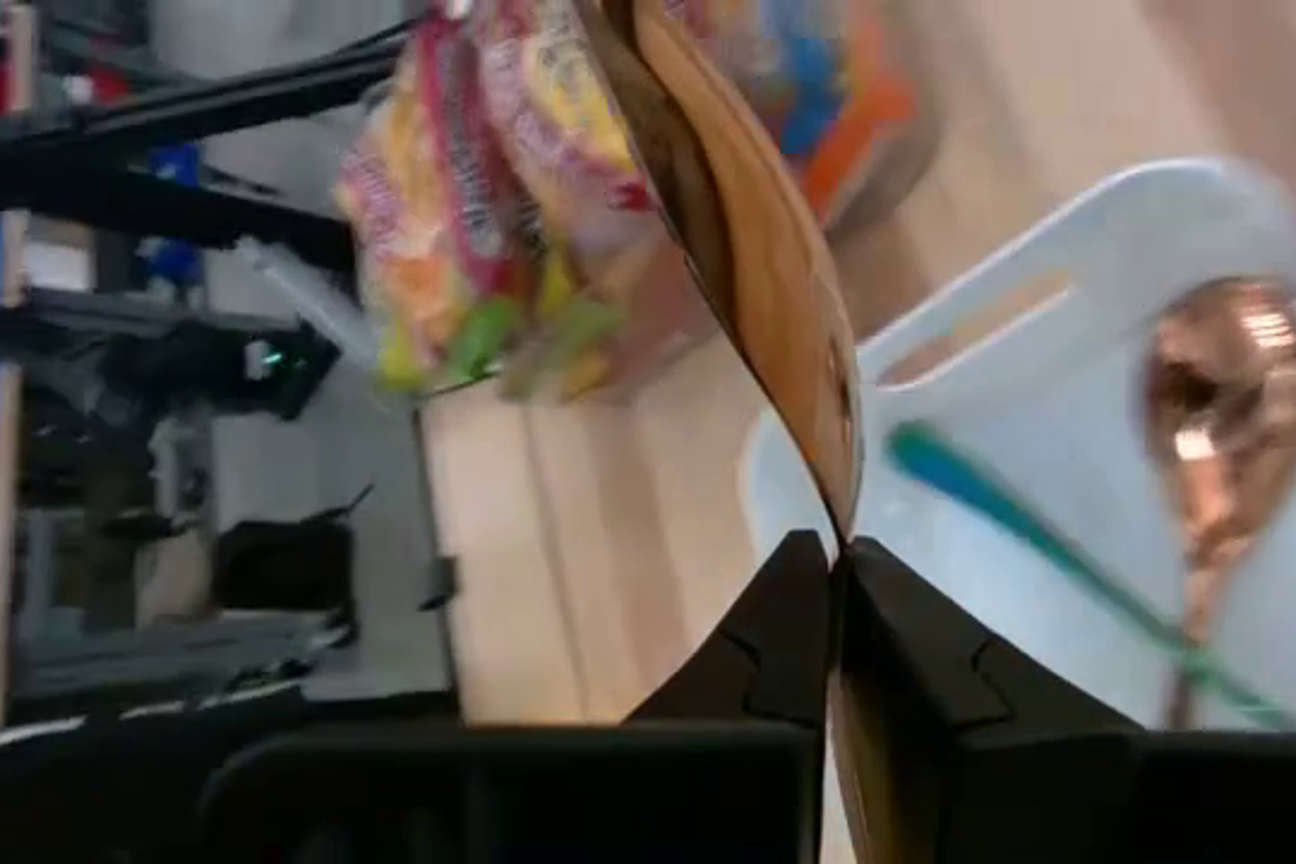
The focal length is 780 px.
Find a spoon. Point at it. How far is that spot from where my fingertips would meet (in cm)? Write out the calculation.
Where the fingertips would meet: at (838, 570), depth ≈ 10.9 cm
Spoon: at (1237, 358), depth ≈ 18.9 cm
Forward = object depth − fingertip depth = 18.9 − 10.9 = 8.0 cm
Right of the fingertips ≈ 10.5 cm
Down from the fingertips ≈ -3.8 cm
Total distance = √(forward² + right² + down²) = √(8.0² + 10.5² + (-3.8)²) = 13.7 cm
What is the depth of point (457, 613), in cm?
51.0
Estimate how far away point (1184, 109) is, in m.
0.220
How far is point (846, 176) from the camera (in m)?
0.268
